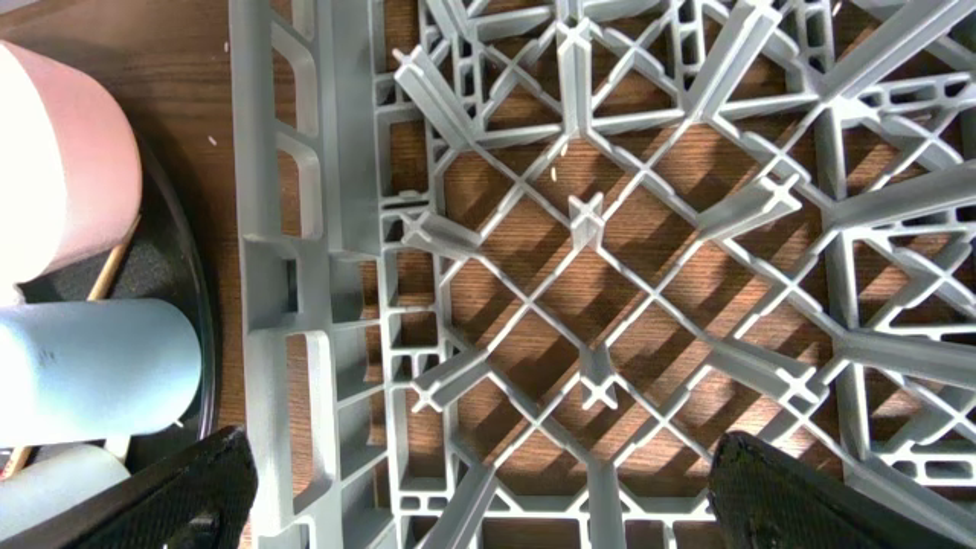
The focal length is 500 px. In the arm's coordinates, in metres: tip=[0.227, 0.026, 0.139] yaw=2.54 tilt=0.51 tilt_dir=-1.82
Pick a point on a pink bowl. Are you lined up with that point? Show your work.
Pink bowl: pixel (63, 153)
Going straight down, the gripper lands at: (543, 360)
Gap right in the image: about -0.208 m
Gap up in the image: about 0.093 m
Image right, in the arm's axes = (cos(yaw), sin(yaw)) = (cos(2.54), sin(2.54)) = (-0.824, 0.566)
Image up, in the arm's axes = (-sin(yaw), cos(yaw)) = (-0.566, -0.824)
Move = gap right * image right + gap up * image up = -0.208 * (-0.824, 0.566) + 0.093 * (-0.566, -0.824) = (0.119, -0.194) m
Goal = tip + move = (0.227, 0.026) + (0.119, -0.194) = (0.346, -0.168) m
Distance to move = sqrt(0.119^2 + (-0.194)^2) = 0.228 m
Lined up (within 0.02 m)? 0.228 >= 0.02, so no
